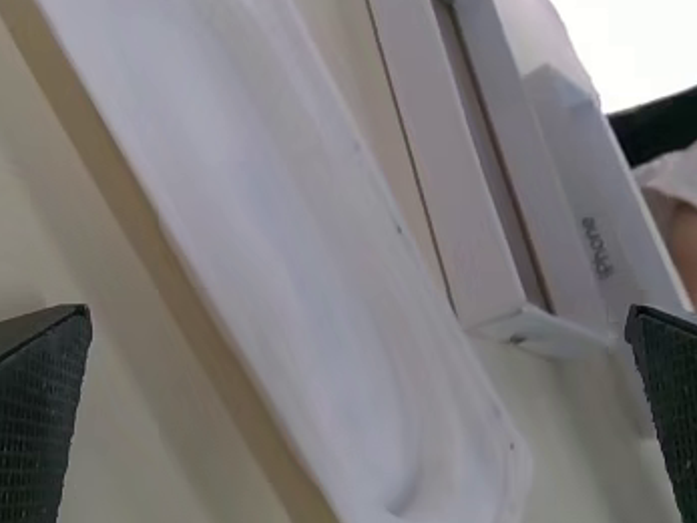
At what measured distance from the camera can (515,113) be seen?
0.356 m

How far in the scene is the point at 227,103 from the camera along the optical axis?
16.9cm

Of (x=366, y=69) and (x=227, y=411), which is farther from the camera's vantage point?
(x=366, y=69)

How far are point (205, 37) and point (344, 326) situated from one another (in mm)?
70

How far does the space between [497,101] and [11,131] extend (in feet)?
0.905

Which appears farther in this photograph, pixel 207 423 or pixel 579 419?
pixel 579 419

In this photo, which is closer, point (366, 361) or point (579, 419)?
point (366, 361)

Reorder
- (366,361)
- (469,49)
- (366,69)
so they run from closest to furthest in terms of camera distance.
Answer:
(366,361) → (366,69) → (469,49)

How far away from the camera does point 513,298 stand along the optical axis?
0.227 m

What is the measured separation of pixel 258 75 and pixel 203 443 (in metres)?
0.093

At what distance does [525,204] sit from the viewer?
1.131 feet

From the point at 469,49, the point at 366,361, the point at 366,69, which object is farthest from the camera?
the point at 469,49

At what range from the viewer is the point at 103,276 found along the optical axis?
0.390 feet

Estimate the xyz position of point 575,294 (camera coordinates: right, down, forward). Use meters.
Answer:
(0.094, 0.014, 0.335)

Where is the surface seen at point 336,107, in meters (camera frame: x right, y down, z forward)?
(-0.003, -0.041, 0.212)

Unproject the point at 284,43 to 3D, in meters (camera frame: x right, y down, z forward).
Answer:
(-0.016, -0.055, 0.199)

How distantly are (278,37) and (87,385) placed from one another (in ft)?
0.384

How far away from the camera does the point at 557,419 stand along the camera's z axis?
0.285 m

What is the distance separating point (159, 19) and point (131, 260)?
0.058m

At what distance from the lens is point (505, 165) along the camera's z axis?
34.9cm

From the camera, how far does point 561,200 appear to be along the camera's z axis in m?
0.343

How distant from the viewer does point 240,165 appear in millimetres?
162

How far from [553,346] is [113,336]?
0.205 meters
